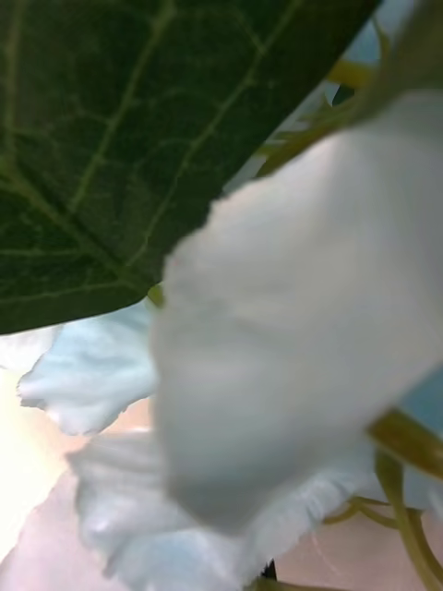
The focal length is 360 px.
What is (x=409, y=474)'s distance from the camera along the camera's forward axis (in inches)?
4.07

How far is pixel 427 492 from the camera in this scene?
103mm
